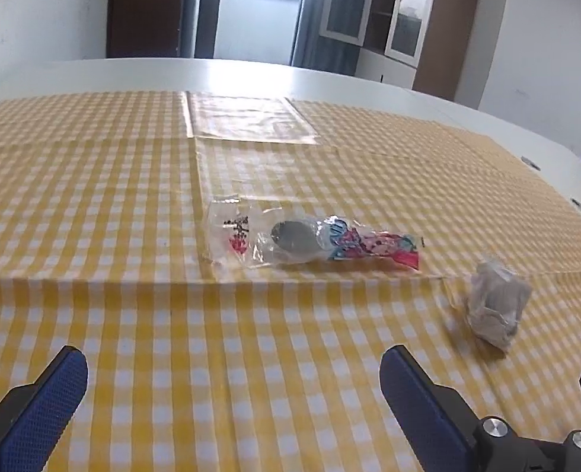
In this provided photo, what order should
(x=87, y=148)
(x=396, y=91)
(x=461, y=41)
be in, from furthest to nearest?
(x=461, y=41) > (x=396, y=91) > (x=87, y=148)

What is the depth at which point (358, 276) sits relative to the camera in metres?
0.28

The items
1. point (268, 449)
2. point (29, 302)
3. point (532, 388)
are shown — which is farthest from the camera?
point (532, 388)

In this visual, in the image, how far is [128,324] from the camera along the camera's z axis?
20.6 centimetres

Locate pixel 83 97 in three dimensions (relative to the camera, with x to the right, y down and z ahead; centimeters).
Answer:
(-36.4, -25.9, 54.9)

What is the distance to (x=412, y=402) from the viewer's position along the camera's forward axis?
0.09m

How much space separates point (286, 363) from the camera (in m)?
0.21

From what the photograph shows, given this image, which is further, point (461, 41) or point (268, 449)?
point (461, 41)

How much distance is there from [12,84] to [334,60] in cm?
308.0

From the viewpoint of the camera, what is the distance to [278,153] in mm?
464

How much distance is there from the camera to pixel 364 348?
232mm

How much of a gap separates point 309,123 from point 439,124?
0.44 meters

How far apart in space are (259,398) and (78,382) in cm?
11.7

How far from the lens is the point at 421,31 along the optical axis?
2177 mm

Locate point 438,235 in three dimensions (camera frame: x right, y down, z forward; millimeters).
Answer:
(164, -2, 380)

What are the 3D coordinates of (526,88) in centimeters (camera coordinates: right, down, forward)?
(183.5, -110.8, 216.9)

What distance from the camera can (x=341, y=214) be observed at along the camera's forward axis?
0.37m

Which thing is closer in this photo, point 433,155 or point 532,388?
point 532,388

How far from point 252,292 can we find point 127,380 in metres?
0.10

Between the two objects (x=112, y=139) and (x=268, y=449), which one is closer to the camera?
(x=268, y=449)

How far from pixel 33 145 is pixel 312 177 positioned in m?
0.36

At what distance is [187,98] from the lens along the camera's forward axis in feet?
1.96

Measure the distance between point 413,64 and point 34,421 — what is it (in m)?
2.77
